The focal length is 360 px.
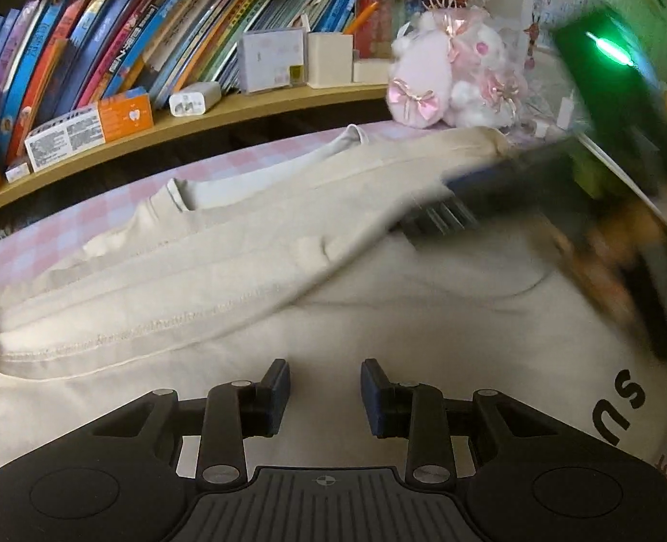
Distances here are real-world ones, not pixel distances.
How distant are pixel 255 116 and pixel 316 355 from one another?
31.1 cm

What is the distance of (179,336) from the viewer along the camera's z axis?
7.02 inches

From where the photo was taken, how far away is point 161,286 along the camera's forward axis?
0.656 feet

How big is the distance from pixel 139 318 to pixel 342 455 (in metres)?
0.133

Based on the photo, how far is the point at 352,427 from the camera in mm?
143

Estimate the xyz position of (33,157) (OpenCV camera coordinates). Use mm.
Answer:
(-310, -122, 262)

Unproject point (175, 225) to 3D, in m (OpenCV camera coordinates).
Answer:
(-0.114, -0.033, 0.242)

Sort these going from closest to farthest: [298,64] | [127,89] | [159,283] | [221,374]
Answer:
[221,374] < [159,283] < [127,89] < [298,64]

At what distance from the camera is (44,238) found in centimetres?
25.4

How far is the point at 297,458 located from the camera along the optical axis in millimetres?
134

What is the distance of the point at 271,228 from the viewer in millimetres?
240

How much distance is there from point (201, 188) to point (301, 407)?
0.208 metres

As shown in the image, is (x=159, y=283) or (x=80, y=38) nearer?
(x=159, y=283)

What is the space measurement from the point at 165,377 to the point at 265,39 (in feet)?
1.276

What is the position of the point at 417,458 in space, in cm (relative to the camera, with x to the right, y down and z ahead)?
(1.7, 3.8, 6.4)

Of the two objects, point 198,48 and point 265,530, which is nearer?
point 265,530

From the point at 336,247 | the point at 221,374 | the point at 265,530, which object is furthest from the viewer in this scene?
the point at 336,247

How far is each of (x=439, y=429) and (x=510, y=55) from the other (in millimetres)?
528

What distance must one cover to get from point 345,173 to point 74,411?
0.257 metres

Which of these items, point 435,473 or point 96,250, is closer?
point 435,473

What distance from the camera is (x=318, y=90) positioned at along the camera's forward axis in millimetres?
419

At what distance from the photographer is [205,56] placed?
35.9 centimetres

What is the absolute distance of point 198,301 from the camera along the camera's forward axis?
19.3 cm
